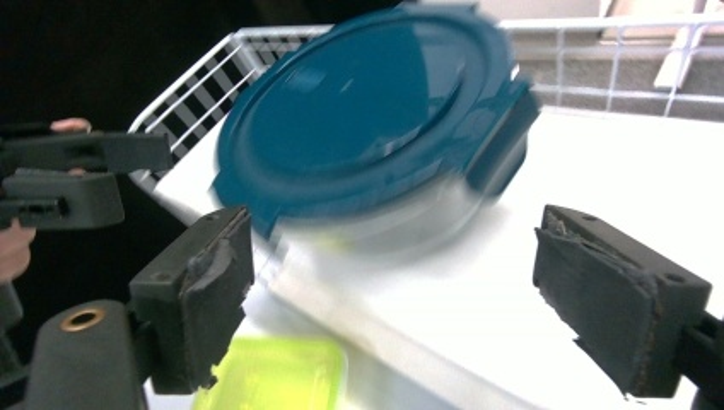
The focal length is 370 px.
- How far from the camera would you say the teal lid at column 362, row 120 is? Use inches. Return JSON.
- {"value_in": 6}
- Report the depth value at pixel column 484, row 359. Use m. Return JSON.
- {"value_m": 0.32}
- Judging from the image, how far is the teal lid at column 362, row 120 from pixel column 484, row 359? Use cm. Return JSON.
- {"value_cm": 25}
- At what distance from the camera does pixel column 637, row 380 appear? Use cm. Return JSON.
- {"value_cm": 7}
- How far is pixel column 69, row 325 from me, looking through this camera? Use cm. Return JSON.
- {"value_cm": 6}
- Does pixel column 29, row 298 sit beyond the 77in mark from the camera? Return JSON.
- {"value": false}
